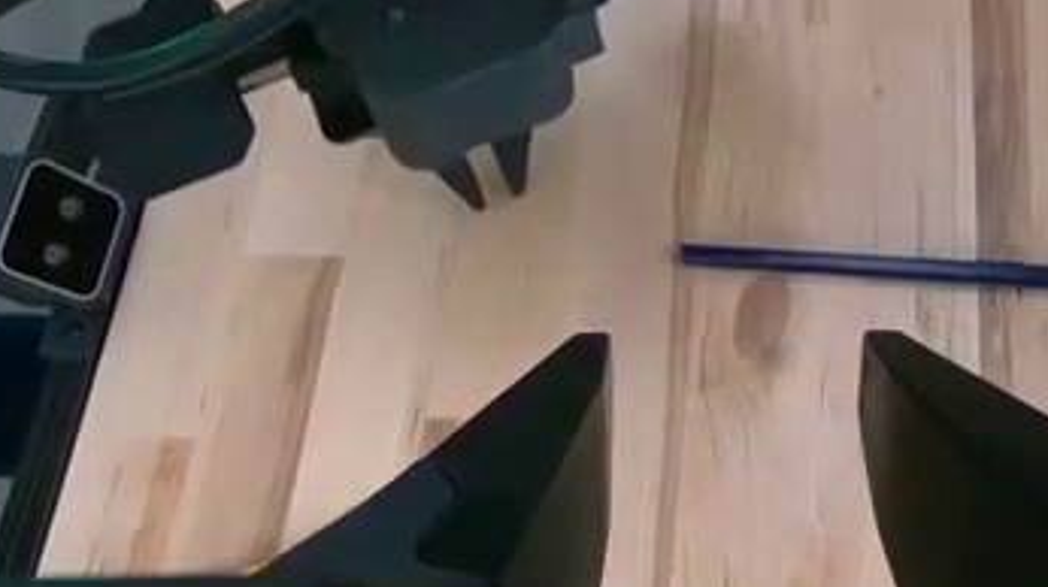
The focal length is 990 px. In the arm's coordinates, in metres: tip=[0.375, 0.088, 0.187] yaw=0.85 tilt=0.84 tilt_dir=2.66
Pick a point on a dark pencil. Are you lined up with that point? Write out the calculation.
Dark pencil: at (719, 258)
Where the gripper would land if lowered straight down: (867, 557)
Error right in the picture ≈ -0.039 m
Error up in the picture ≈ 0.092 m
Picture right, in the arm's axes = (cos(yaw), sin(yaw)) = (cos(0.85), sin(0.85)) = (0.660, 0.751)
Picture up, in the arm's axes = (-sin(yaw), cos(yaw)) = (-0.751, 0.660)
Move = error right × picture right + error up × picture up = -0.039 × (0.660, 0.751) + 0.092 × (-0.751, 0.660) = (-0.095, 0.031) m
Target = tip + move = (0.375, 0.088) + (-0.095, 0.031) = (0.280, 0.119) m
Distance to move = √((-0.095)² + 0.031²) = 0.100 m
Lined up (within 0.02 m)? 0.100 ≥ 0.02, so no
